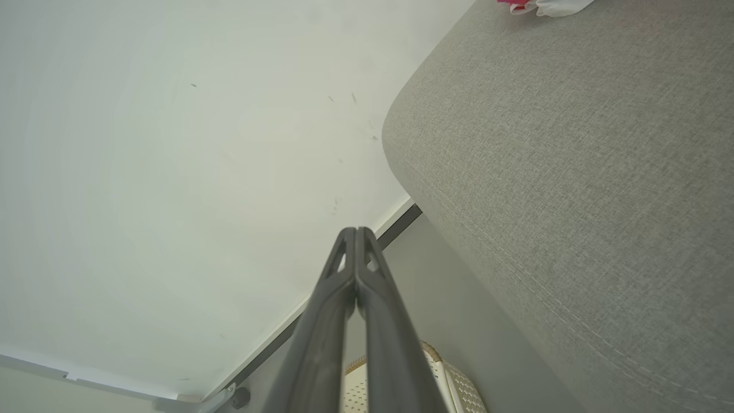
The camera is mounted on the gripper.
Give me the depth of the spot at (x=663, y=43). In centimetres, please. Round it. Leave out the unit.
16
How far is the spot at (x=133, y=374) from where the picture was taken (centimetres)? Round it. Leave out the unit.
92
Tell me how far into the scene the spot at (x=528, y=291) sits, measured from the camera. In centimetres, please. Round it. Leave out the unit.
19
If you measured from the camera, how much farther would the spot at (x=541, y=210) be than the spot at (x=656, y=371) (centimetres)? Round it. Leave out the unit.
6
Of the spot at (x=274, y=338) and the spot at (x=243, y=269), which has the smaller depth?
spot at (x=243, y=269)
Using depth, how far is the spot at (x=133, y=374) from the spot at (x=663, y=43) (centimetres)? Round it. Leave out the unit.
138
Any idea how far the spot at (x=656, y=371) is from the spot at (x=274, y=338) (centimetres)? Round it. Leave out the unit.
97
